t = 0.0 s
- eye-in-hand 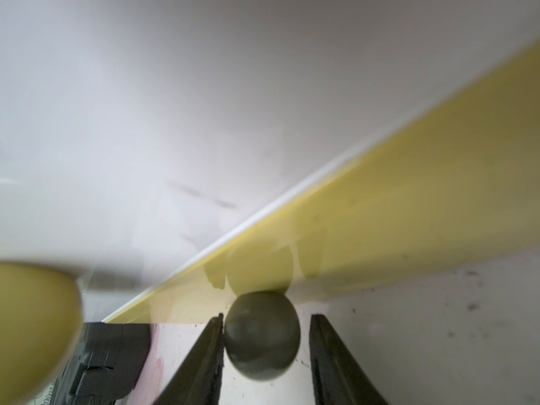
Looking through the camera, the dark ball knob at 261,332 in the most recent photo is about 7.7 cm away.
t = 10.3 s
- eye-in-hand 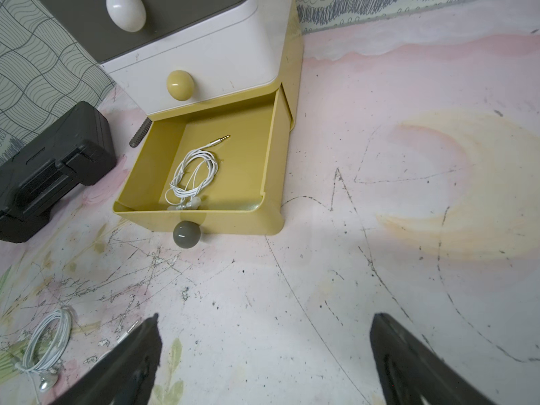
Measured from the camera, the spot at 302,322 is 19.8 cm away.
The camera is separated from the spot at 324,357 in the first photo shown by 7.6 cm.
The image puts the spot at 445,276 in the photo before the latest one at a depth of 7.9 cm.
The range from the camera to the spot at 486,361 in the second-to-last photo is 6.7 cm.
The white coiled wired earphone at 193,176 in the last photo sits 32.6 cm from the camera.
